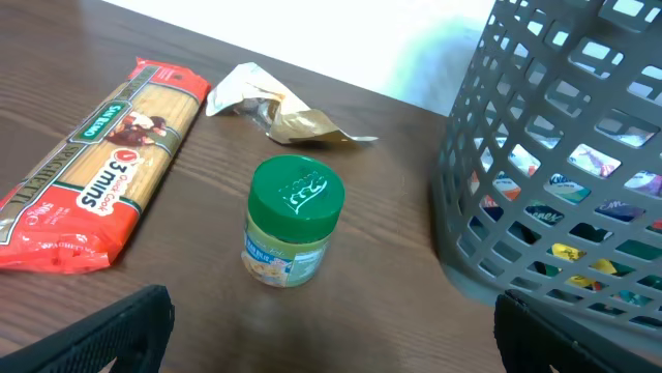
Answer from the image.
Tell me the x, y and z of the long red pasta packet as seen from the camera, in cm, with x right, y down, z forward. [-18.3, 1.4, 23.3]
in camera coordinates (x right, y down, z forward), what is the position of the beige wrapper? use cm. [-10.1, -11.6, 40.6]
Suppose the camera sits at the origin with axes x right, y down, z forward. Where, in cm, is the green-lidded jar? [-2.4, 0.2, 22.7]
